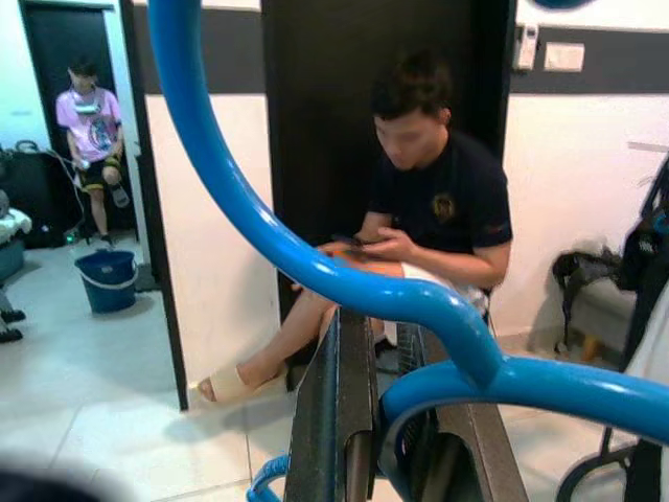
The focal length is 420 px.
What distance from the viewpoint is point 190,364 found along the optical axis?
4.270 feet

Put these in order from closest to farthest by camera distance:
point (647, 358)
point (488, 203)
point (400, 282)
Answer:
point (400, 282) → point (647, 358) → point (488, 203)

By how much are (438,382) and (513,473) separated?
0.019m

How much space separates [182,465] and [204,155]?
125.7 cm

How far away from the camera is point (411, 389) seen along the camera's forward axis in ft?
0.221

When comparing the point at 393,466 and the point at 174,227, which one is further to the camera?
the point at 174,227

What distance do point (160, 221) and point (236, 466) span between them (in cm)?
69.2

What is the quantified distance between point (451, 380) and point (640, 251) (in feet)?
2.898

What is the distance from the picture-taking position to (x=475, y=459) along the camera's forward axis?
0.064 m

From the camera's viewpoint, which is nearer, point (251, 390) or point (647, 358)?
point (647, 358)

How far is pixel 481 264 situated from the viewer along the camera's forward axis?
1002mm

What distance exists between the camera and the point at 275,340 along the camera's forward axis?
1.084m

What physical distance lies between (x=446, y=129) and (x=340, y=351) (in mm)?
1039

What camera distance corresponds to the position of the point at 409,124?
92.1 cm

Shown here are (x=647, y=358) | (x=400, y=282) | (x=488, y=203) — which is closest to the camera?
(x=400, y=282)

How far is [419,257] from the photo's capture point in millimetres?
971

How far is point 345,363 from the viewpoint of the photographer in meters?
0.077

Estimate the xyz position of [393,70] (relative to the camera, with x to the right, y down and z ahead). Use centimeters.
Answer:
(12.7, -37.8, 91.4)

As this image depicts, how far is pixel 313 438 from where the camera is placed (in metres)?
0.068

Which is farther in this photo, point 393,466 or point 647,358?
point 647,358

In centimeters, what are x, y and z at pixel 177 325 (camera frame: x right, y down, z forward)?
(-47.0, 23.8, 126.2)

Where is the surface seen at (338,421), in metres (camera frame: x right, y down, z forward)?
(0.001, 0.028, 0.067)

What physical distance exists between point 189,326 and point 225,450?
364 mm
